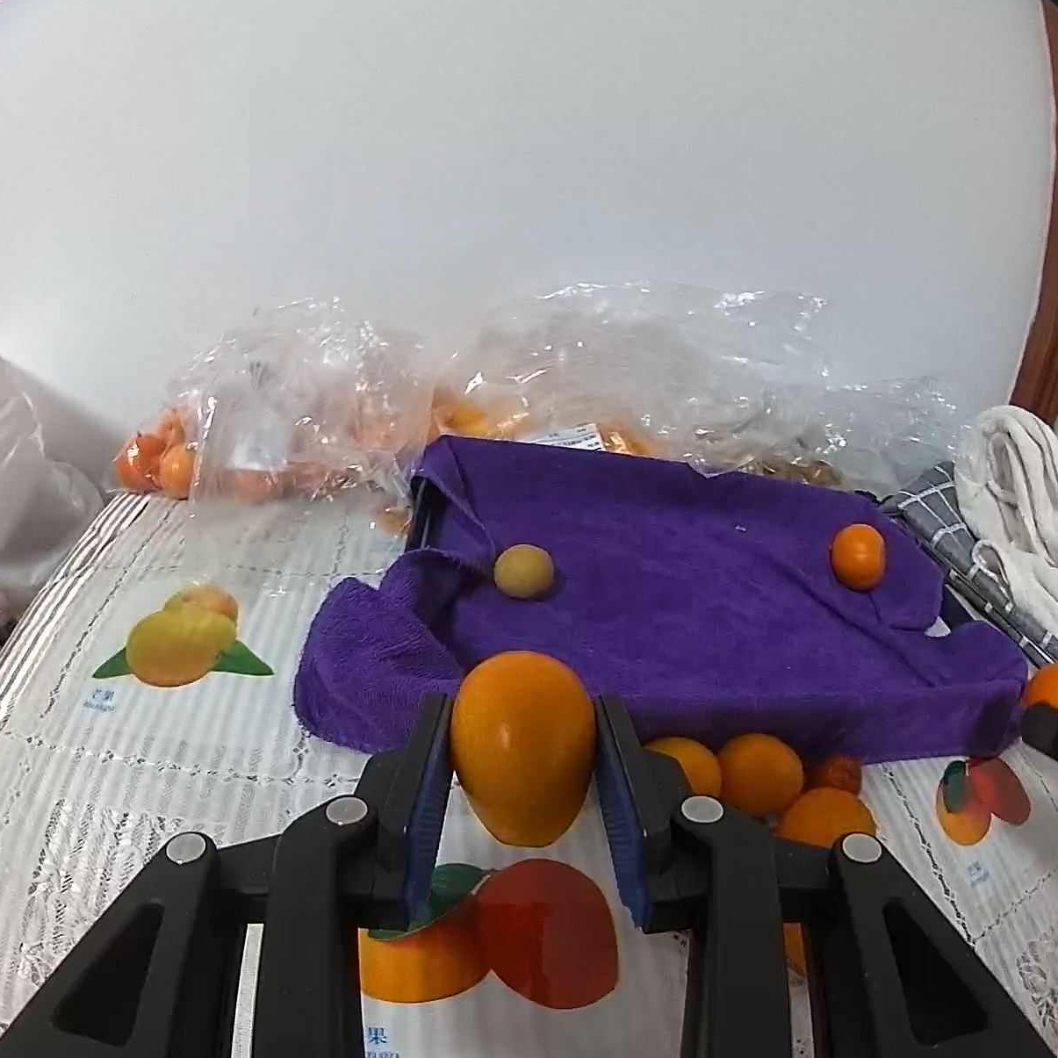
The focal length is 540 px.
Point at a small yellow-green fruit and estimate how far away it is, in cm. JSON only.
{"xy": [522, 573], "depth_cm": 24.8}
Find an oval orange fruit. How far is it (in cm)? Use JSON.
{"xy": [522, 712], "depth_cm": 9.9}
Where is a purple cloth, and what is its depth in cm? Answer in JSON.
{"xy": [698, 600], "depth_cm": 27.6}
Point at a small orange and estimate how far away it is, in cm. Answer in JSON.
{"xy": [761, 775], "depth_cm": 16.4}
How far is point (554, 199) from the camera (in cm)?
33.5
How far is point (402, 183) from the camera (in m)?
0.315
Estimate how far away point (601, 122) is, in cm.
29.7
